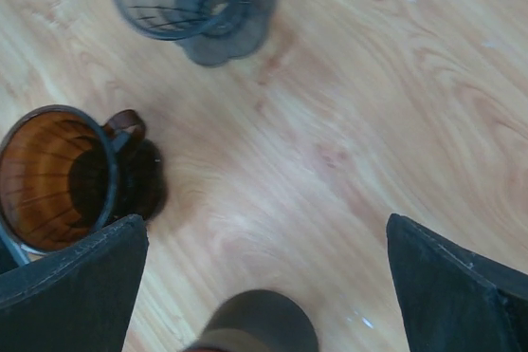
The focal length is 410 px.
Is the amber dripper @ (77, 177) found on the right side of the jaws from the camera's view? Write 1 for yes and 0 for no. 0
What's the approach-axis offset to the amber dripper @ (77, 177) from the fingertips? I'd say 13.4 cm.
